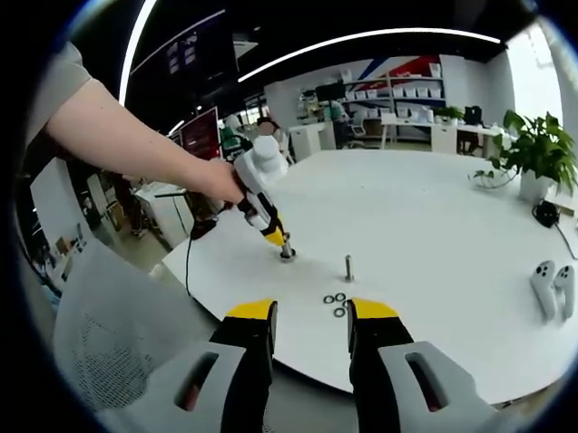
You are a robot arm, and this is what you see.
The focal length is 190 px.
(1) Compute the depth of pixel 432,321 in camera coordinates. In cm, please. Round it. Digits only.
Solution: 20
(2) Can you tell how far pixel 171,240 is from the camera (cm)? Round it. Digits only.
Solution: 194
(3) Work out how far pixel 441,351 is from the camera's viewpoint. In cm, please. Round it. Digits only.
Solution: 15
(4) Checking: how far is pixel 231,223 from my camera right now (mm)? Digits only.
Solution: 654
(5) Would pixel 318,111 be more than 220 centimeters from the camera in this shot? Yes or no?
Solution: yes
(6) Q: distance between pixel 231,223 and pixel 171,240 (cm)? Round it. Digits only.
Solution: 176
